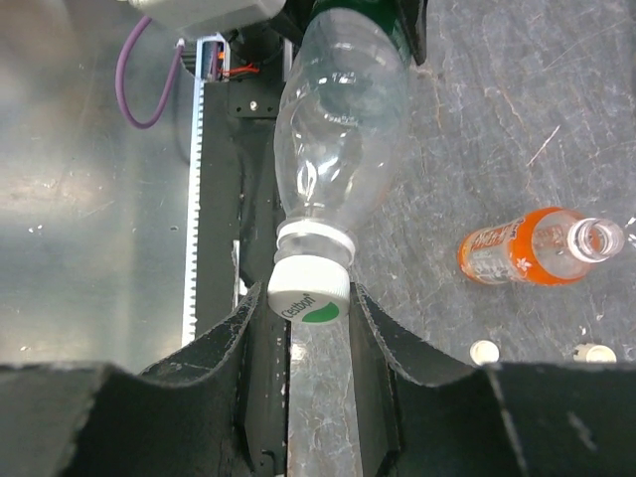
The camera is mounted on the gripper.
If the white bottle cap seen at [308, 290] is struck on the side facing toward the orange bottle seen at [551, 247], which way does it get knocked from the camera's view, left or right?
left

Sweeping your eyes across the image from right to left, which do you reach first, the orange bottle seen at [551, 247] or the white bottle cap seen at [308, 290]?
the orange bottle

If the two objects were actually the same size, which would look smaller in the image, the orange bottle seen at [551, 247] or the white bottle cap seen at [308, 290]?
the orange bottle

